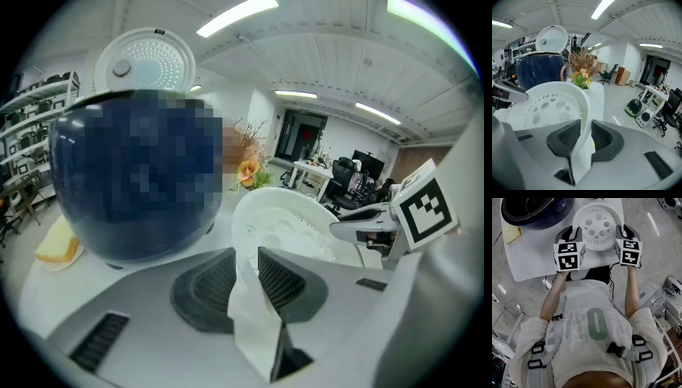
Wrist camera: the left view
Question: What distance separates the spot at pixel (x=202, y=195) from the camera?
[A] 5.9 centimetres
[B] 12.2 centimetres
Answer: [B] 12.2 centimetres

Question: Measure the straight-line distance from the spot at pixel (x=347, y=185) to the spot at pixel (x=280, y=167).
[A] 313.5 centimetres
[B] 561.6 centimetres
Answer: [A] 313.5 centimetres

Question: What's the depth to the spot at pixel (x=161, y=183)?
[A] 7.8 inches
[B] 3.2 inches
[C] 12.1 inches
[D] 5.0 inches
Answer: [B] 3.2 inches

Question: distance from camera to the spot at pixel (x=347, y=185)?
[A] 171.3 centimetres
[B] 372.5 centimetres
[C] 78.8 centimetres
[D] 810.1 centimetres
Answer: [A] 171.3 centimetres

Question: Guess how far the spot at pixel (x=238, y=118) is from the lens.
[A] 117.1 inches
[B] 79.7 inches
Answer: [A] 117.1 inches

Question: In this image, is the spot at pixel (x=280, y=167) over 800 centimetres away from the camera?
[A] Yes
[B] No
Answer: [B] No

